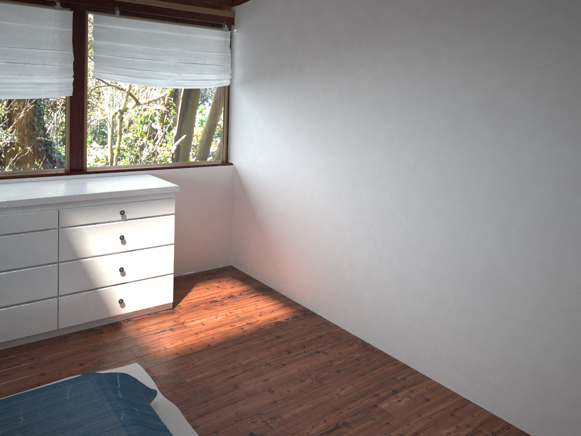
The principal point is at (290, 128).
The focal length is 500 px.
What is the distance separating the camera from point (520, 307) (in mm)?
2329

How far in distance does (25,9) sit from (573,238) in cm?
351

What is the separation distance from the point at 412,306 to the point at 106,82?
269cm

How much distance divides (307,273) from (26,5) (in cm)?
270

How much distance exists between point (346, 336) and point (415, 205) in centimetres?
104

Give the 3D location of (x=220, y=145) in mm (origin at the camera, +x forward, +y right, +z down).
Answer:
(4380, -615, 155)

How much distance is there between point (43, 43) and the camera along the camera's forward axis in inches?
136

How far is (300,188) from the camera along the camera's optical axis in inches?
143

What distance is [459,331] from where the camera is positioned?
2587 mm

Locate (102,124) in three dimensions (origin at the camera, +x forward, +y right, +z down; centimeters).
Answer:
(380, -144, -3)

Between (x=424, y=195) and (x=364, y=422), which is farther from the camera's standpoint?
(x=424, y=195)

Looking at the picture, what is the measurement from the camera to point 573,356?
214 cm

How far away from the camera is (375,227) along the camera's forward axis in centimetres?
305

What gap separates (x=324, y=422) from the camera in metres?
2.33

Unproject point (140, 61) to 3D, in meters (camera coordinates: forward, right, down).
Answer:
(3.85, -1.16, -0.52)

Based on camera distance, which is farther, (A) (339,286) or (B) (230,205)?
(B) (230,205)

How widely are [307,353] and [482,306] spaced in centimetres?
108

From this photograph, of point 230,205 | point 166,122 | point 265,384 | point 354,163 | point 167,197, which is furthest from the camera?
point 230,205

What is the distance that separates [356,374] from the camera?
2751 millimetres

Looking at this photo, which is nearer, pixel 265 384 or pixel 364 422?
pixel 364 422

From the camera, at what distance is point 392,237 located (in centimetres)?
294

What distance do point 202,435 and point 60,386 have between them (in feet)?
2.16

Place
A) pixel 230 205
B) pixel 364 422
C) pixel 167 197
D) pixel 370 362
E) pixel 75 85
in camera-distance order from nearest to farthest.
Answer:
pixel 364 422 → pixel 370 362 → pixel 167 197 → pixel 75 85 → pixel 230 205
